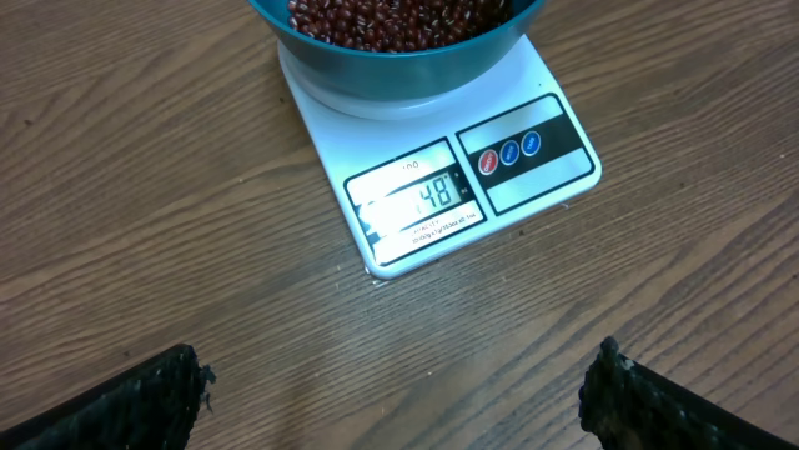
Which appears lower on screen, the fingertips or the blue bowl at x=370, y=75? the fingertips
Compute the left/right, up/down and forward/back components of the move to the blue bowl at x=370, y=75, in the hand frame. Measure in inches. left: 0.5in, then up: 2.1in, then forward: 4.8in
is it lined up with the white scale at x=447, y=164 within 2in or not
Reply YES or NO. YES
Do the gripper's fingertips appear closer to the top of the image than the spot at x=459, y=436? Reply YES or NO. YES
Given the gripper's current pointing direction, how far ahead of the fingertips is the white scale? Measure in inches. 6.3in
